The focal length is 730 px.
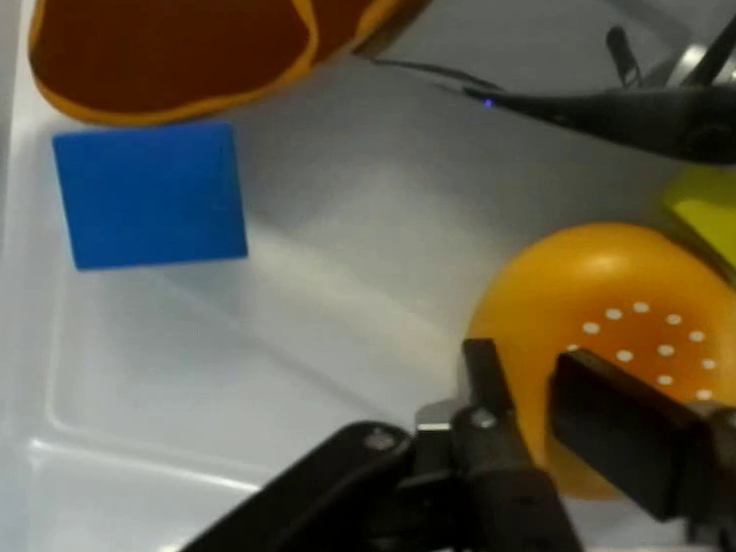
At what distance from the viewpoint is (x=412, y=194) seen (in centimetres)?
18.2

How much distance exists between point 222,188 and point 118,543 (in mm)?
128

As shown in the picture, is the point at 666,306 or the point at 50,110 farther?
the point at 50,110

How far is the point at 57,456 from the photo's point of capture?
0.22 metres

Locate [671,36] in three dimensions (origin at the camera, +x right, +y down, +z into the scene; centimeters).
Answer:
(6.3, -5.0, 15.0)

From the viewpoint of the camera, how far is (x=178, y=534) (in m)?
0.22

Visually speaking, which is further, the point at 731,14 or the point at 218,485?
the point at 218,485

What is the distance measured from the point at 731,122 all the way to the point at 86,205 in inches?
5.46

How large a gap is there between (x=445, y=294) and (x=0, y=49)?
117 mm

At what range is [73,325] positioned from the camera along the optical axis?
20.3 centimetres

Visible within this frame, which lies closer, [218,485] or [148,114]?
[148,114]

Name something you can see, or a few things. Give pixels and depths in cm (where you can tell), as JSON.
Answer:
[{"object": "clear plastic bin", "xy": [155, 376]}, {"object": "shiny metal utensil", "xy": [609, 31], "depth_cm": 15.2}, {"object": "blue block", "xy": [153, 197], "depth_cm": 15.9}, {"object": "round orange toy bun", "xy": [660, 278], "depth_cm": 15.5}]

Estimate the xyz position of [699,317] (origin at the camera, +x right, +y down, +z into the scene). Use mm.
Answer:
(73, 9, 156)

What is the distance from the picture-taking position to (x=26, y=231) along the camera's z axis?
189 mm

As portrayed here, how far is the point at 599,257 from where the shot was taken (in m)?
0.16

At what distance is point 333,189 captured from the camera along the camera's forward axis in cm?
18.4

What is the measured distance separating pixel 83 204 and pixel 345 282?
6.5 cm

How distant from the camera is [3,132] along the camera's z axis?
0.567 ft
